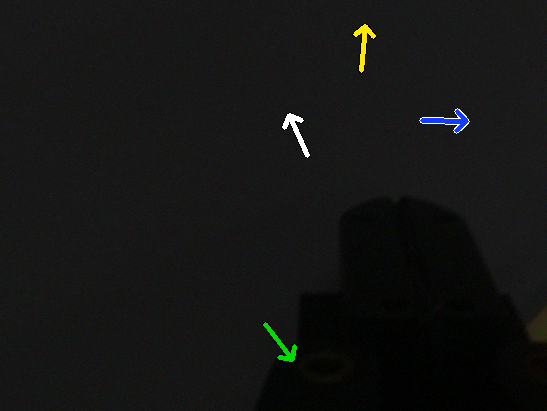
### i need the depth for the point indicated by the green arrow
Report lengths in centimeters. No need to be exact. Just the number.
7

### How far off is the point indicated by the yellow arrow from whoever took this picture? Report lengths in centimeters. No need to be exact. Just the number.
14

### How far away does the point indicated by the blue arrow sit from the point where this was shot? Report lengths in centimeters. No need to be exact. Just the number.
13

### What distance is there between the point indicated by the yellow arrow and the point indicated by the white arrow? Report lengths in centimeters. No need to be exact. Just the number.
3

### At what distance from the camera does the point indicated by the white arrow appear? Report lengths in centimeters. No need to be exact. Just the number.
13

